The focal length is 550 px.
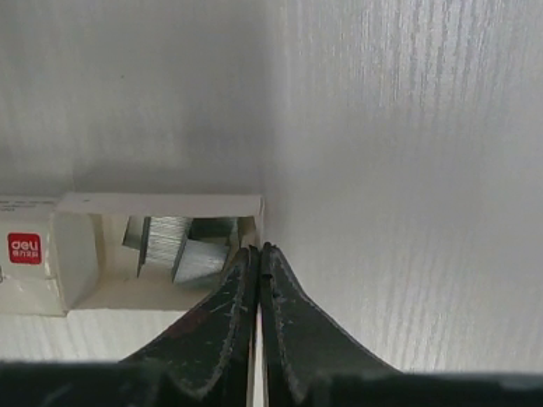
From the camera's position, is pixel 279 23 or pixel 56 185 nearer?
pixel 279 23

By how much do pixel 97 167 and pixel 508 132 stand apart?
11.0cm

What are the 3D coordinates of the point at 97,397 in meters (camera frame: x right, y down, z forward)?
(-0.010, 0.011, 0.033)

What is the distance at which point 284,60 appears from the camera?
5.27 inches

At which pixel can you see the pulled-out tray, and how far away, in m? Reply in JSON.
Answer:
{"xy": [184, 210], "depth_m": 0.139}

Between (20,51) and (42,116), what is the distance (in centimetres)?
1.7

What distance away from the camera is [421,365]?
0.596ft

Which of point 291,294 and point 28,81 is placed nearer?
point 291,294

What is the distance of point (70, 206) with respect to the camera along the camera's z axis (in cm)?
14.0

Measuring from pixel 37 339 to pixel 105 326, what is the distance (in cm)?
2.4

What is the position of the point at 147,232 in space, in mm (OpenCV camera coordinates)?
(-32, 8, 144)

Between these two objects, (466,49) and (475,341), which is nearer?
(466,49)

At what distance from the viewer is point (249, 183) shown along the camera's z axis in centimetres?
15.0

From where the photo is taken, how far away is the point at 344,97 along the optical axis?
138 mm

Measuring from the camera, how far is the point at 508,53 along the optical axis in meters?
0.132

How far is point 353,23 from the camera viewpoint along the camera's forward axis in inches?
5.08

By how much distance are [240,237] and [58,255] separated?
0.046 m

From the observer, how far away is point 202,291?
0.149 metres
